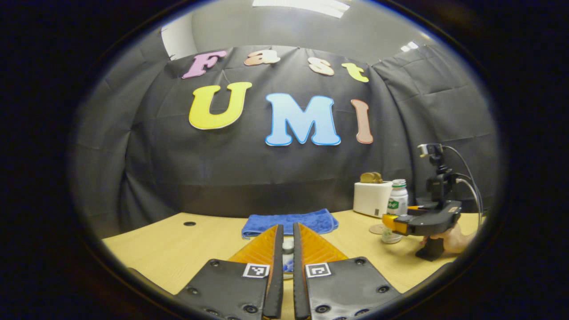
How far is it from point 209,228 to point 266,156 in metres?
0.423

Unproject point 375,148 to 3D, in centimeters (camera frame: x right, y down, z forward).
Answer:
(51.8, -10.1, 69.2)

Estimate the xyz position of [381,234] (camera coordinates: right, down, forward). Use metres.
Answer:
(0.305, 0.253, 0.316)

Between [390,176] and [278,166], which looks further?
[390,176]

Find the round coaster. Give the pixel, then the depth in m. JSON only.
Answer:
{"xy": [376, 229], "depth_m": 0.362}

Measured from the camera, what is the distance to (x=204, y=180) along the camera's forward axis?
0.573m

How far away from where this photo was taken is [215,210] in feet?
1.913

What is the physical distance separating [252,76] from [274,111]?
12.81 inches

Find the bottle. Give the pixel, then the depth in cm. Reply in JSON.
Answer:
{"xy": [398, 197], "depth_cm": 25.4}

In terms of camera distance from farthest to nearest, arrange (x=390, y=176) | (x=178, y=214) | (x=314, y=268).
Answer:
(x=390, y=176)
(x=178, y=214)
(x=314, y=268)

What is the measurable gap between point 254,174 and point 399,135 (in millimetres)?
957

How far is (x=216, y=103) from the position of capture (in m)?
0.616

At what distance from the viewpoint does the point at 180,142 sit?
569mm

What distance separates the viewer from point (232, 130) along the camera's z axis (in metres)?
0.610

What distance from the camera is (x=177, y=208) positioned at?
56.2 centimetres

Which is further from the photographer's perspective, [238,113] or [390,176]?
[390,176]

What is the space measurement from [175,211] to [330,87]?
1201 millimetres

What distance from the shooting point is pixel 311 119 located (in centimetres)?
66.0

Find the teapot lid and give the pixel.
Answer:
[288, 245]

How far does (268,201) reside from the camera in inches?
23.72
